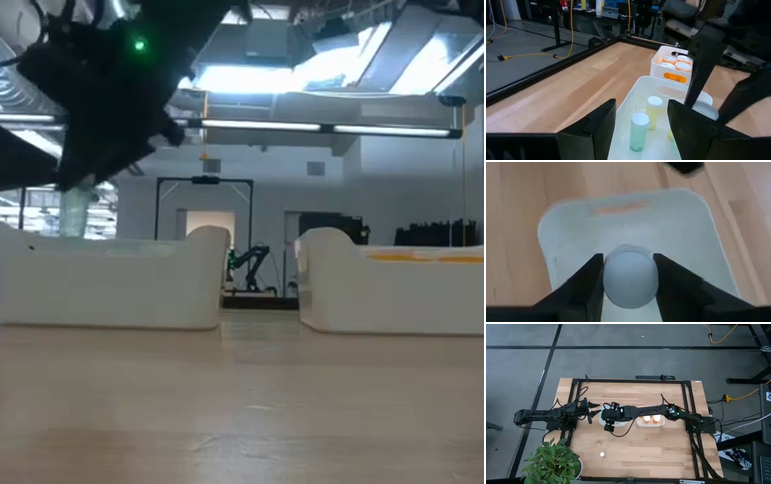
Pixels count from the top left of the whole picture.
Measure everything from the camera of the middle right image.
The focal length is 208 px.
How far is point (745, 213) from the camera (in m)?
0.280
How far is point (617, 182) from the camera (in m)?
0.254
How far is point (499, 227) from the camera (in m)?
0.210
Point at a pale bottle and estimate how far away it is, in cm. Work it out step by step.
Pixel: (628, 278)
Edges: (631, 245), (631, 308)
Size in the image = 308 - 245 = 63 px
Actual size ≈ 2.8 cm
Depth = focal length × actual size / size in the image = 208 × 2.8 / 63 = 9.2 cm
